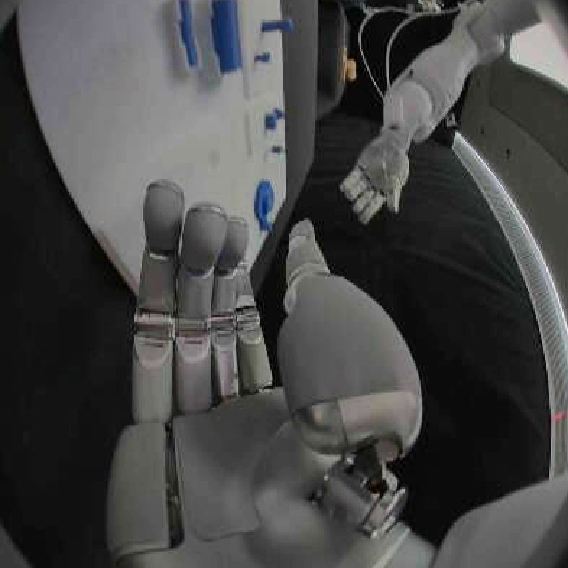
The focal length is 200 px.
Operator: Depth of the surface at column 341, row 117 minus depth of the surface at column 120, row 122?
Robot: The surface at column 341, row 117 is 2.271 meters farther back.
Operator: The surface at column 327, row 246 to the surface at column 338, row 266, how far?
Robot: Somewhere around 0.125 meters.
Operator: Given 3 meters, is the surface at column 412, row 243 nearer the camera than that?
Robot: Yes.
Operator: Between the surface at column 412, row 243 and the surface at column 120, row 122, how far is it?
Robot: About 1.330 meters apart.
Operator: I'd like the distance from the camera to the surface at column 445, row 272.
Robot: 0.935 meters.
